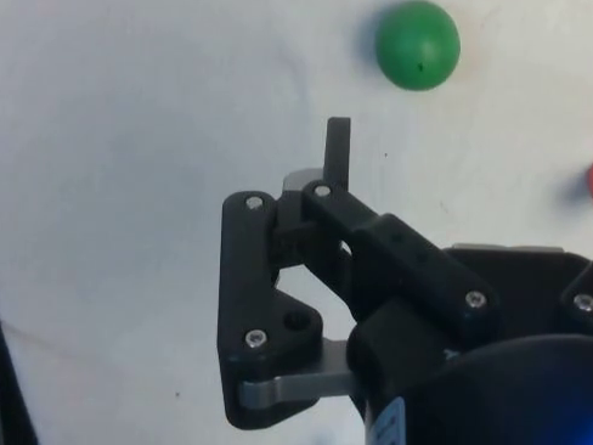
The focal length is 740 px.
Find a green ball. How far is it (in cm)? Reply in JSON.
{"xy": [418, 45], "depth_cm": 36.2}
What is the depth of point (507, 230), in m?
0.494
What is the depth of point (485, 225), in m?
0.490
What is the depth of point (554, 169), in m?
0.461
